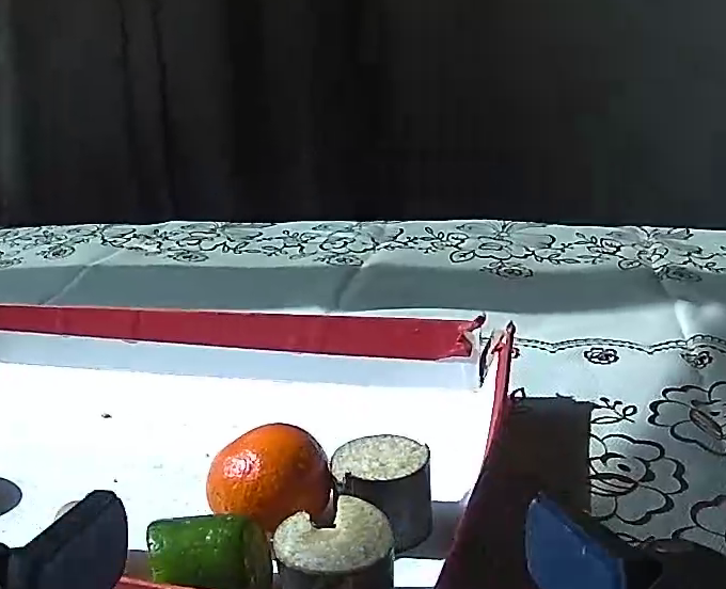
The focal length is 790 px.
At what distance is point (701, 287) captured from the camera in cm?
49.7

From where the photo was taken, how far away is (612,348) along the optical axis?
418mm

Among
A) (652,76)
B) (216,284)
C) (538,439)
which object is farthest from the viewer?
(652,76)

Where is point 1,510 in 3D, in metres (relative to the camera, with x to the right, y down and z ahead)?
(-0.144, 0.086, 0.289)

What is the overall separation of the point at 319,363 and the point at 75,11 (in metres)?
0.679

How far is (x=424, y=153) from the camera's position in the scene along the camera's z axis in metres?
1.382

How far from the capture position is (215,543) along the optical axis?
226 mm

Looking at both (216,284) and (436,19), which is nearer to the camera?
(216,284)

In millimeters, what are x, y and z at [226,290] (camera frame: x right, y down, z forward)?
(-89, -3, 522)

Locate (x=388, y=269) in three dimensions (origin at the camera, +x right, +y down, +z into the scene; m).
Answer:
(0.017, -0.017, 0.552)

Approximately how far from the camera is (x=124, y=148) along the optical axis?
0.949 m

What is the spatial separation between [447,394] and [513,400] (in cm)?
3.2

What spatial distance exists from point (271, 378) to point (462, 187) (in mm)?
1035

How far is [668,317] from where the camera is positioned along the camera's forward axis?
1.489 feet

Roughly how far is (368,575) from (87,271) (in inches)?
16.78

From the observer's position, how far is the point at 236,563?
22.4 centimetres

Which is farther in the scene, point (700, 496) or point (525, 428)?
point (525, 428)

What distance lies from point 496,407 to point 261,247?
36.9 cm

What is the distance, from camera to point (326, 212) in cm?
134.2

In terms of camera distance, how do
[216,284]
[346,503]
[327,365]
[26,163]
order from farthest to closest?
1. [26,163]
2. [216,284]
3. [327,365]
4. [346,503]

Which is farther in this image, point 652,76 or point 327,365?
point 652,76

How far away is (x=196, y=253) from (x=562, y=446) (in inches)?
14.42

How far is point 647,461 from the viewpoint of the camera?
0.311 m
